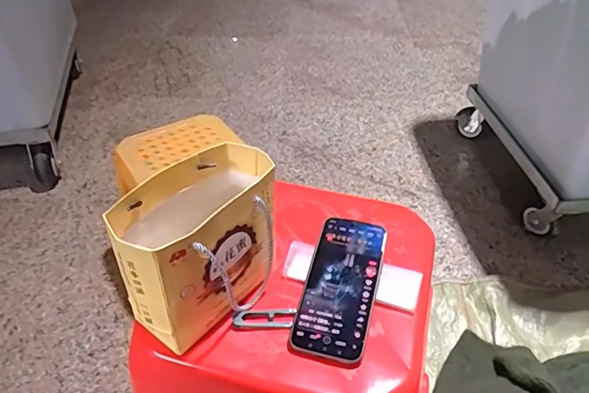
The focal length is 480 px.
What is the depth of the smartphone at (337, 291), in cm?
51.6
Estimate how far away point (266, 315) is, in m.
0.500
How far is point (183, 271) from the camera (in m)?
0.442
